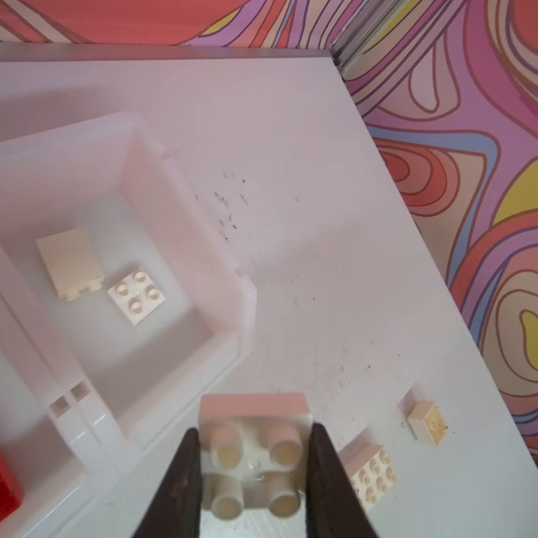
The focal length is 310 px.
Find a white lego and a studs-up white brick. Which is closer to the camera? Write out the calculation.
White lego: at (255, 457), depth ≈ 8.6 cm
Studs-up white brick: at (137, 295), depth ≈ 24.2 cm
Compare the depths: 8.6 < 24.2
Answer: white lego
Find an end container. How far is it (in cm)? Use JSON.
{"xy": [190, 203], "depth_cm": 21.0}
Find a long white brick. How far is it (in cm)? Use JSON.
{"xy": [372, 473], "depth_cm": 29.1}
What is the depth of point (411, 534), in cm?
31.9
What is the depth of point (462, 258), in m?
0.51
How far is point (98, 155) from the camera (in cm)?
20.7
